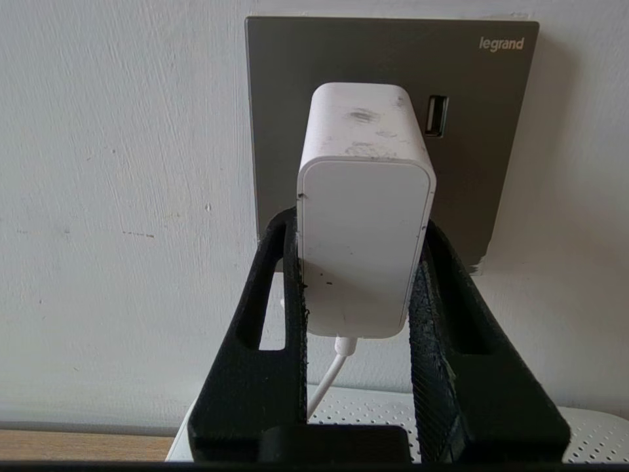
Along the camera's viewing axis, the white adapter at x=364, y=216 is 0.10 m out.
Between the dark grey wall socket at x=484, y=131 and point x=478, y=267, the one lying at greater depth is point x=478, y=267.
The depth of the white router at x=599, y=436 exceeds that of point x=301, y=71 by 0.04 m.
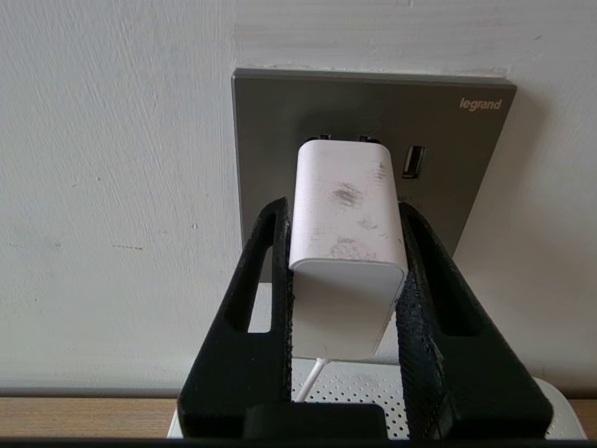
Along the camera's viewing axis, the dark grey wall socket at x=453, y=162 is 0.14 m out.
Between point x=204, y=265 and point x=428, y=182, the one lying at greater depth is point x=204, y=265.
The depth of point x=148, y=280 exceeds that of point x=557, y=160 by 0.04 m.
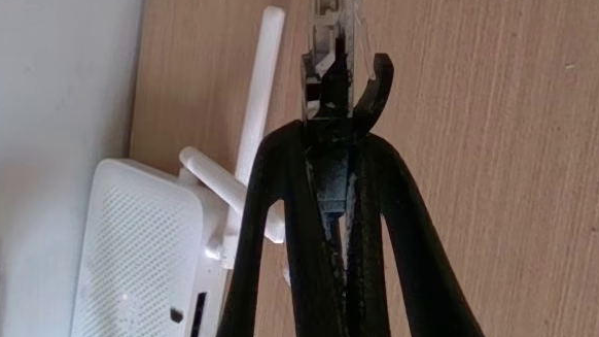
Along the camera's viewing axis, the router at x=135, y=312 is 0.48 m out.
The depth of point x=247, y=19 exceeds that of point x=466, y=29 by 0.08 m.
